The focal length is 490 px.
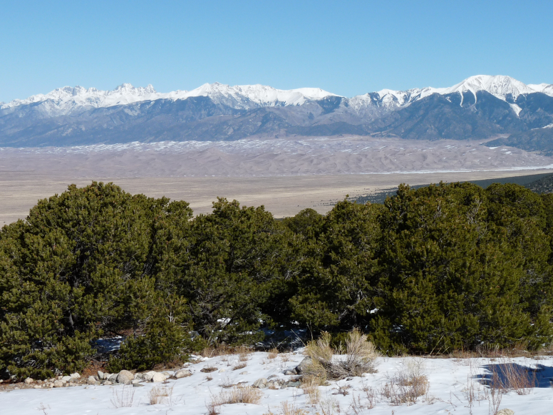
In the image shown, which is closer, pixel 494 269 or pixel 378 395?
pixel 378 395

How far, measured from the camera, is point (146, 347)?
12.9 m

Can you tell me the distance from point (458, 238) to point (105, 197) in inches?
411

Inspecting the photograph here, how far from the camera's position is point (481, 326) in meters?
12.8

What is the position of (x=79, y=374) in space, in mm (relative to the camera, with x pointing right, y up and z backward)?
(-4951, -4212, -12512)

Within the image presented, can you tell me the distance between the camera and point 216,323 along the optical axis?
633 inches

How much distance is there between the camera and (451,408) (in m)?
6.86

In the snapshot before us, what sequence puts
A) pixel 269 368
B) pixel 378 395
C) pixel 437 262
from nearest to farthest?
pixel 378 395, pixel 269 368, pixel 437 262

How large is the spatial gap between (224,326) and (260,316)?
4.22 feet

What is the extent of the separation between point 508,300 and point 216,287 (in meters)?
8.78

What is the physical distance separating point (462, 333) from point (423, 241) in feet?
9.48

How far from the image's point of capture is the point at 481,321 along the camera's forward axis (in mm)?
12883

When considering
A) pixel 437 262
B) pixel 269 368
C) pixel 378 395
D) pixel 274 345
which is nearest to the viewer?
pixel 378 395

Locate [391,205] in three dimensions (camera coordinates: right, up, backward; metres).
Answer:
(4.29, 0.06, -18.15)

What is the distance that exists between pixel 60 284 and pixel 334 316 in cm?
784

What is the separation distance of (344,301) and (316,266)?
1460mm

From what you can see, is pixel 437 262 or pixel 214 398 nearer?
pixel 214 398

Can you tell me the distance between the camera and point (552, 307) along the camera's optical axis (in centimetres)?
1770

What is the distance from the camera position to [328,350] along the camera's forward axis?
1022 cm

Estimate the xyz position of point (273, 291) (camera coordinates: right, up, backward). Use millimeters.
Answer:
(-108, -3003, -17556)

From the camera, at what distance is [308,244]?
1715 cm

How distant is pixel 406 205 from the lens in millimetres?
17479

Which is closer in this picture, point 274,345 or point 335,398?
point 335,398
